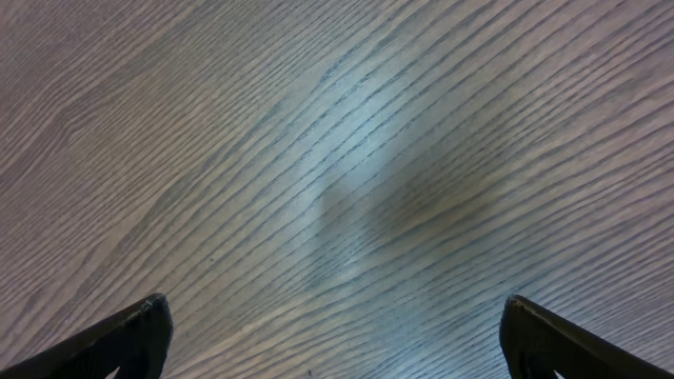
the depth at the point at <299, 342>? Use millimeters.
250 mm.

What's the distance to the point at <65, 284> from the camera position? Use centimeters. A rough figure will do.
It's roughly 28 cm from the lens.

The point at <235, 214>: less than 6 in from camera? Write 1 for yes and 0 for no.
0

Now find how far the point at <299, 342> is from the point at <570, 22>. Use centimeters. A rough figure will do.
They're about 27 cm apart.

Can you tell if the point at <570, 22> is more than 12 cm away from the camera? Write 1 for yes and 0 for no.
1

